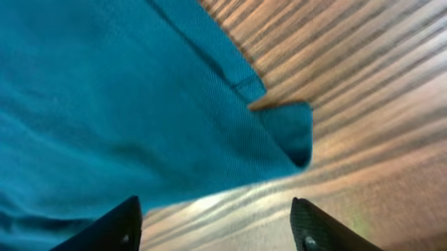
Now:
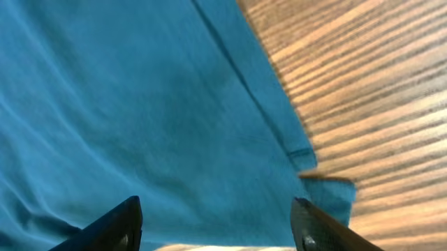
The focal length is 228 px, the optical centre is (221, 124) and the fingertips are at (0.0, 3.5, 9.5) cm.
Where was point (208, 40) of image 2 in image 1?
out of view
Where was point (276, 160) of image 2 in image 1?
[221, 96]
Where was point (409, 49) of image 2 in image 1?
out of view
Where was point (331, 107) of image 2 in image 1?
[264, 23]
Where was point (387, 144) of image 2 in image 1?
[332, 50]
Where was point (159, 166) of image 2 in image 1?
[108, 135]
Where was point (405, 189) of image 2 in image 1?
[361, 97]
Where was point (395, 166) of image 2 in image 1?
[346, 74]
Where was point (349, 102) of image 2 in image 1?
[281, 10]
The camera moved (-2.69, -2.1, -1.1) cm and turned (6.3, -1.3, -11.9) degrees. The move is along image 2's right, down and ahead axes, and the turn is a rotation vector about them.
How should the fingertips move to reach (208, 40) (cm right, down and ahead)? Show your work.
Same point in image 1: out of view, so can't triangulate
Estimated depth ≈ 12.3 cm
Right of the camera = (x − centre x) × depth ÷ focal length = (208 − 221) × 12.3 ÷ 228 = -0.7 cm
Down from the camera = (y − centre y) × depth ÷ focal length = (40 − 124) × 12.3 ÷ 228 = -4.5 cm
From the fingertips = (right, down, depth) − fingertips = (-0.7, -4.5, 12.3) − (0.0, 3.5, 9.5) = (-0.7, -8.0, 2.8) cm
Would the fingertips close on that exact spot? no
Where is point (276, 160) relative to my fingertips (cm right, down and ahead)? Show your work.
Same point in image 1: (221, 96)
Lens distortion: small
Without the rotation = (221, 96) rotated by (-6.3, 1.3, 11.9) degrees = (229, 122)
Parallax in x = 229 − 276 = -47 px
Pixels from centre = 229 − 221 = 8 px
Depth = (focal length × move right − pixels from centre × move ahead) ÷ parallax = (228 × (-2.69) − 8 × (-1.1)) ÷ (-47) = (-613.32 − (-8.8)) ÷ (-47) = -604.52 ÷ (-47) = 12.9 cm
Right of the camera = (x − centre x) × depth ÷ focal length = (276 − 221) × 12.9 ÷ 228 = 3.1 cm
Down from the camera = (y − centre y) × depth ÷ focal length = (160 − 124) × 12.9 ÷ 228 = 2.0 cm
From the fingertips = (right, down, depth) − fingertips = (3.1, 2.0, 12.9) − (0.0, 3.5, 9.5) = (3.1, -1.5, 3.4) cm
Would the fingertips close on that exact spot? no
